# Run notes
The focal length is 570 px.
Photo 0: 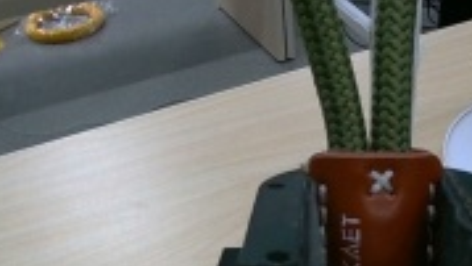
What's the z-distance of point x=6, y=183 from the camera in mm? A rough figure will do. Roughly 409 mm
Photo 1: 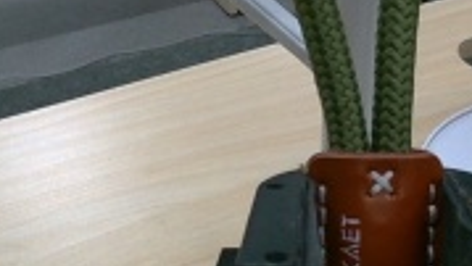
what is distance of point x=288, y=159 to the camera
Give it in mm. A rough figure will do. Roughly 324 mm
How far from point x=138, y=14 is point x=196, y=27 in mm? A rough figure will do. Roughly 182 mm
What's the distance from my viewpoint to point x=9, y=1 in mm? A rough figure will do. Roughly 1791 mm
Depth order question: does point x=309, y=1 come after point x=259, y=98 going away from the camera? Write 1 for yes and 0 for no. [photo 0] 0
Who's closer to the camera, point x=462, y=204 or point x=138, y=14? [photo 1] Point x=462, y=204
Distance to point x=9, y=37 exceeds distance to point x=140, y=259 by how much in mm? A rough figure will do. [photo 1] Roughly 1362 mm
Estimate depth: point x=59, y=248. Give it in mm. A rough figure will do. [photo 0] Roughly 349 mm
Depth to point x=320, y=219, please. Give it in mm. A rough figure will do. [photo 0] Roughly 93 mm
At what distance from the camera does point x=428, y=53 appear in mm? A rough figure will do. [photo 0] Roughly 494 mm
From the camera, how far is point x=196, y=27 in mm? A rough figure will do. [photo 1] Roughly 1654 mm
